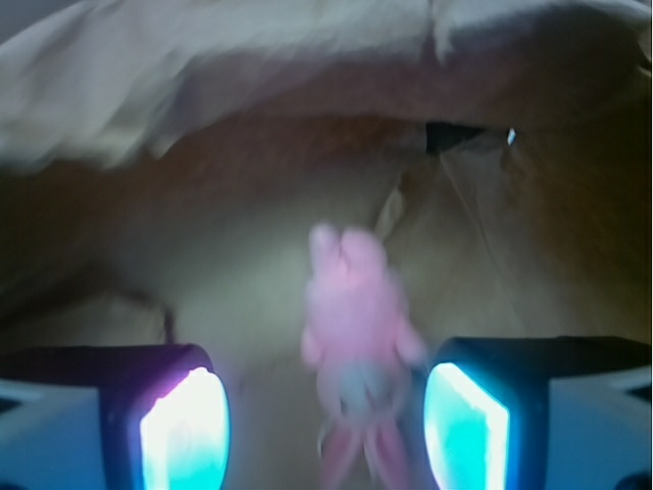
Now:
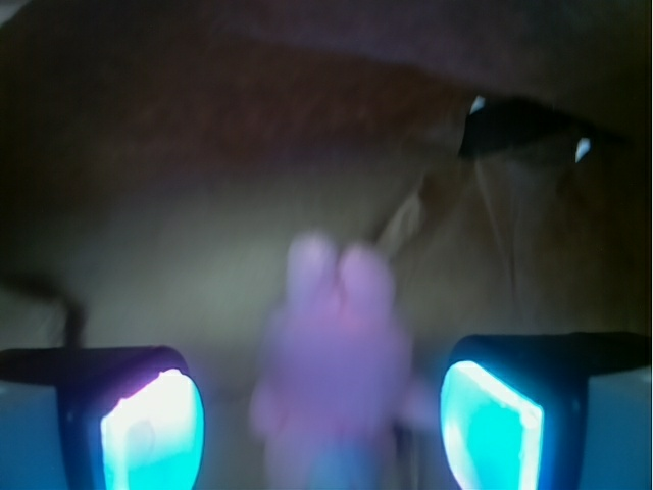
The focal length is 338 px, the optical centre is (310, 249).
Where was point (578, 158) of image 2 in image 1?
[510, 141]
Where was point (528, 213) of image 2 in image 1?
[484, 187]
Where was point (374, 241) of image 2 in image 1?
[373, 228]
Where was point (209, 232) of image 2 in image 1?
[253, 242]
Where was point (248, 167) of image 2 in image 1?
[273, 191]
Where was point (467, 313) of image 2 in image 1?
[453, 270]
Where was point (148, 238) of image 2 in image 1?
[210, 253]
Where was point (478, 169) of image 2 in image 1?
[442, 161]
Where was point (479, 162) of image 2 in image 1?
[442, 155]
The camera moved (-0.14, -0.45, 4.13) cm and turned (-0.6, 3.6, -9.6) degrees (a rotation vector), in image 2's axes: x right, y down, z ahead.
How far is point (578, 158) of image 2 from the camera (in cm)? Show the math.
Same point in image 1: (510, 141)
Lens distortion: too large to triangulate
Depth by eye ≈ 9.5 cm
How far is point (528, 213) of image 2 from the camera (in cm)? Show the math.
Same point in image 1: (484, 187)
Lens distortion: too large to triangulate
Depth by eye ≈ 10.9 cm
